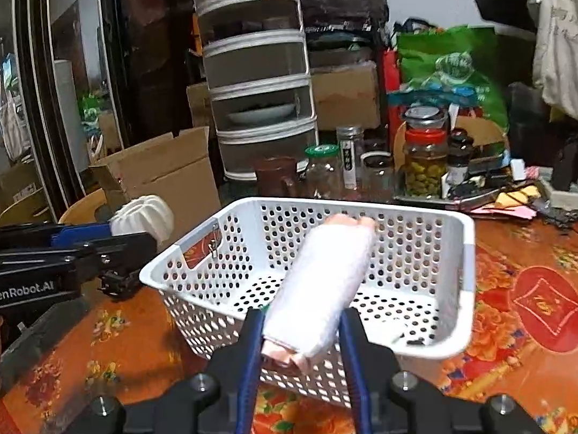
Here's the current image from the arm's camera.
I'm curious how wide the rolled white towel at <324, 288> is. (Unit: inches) 1.1 in.
